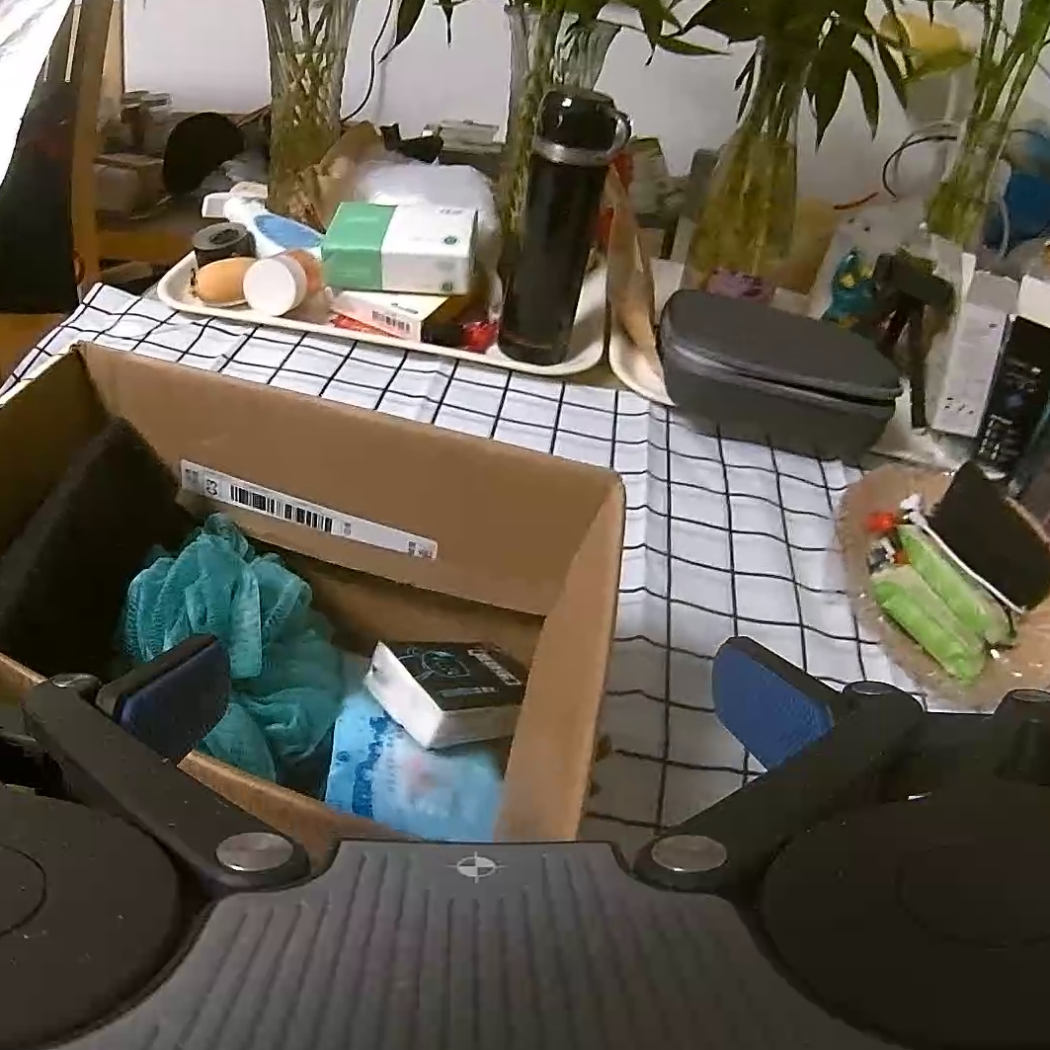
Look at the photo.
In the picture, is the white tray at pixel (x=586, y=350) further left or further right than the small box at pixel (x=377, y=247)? Right.
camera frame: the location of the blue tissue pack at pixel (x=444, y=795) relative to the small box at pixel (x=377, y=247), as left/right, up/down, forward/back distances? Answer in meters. Right 0.074 m / down 0.322 m / back 0.354 m.
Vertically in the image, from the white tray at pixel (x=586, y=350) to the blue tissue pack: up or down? Down.
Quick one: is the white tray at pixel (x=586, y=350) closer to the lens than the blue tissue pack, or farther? Farther.
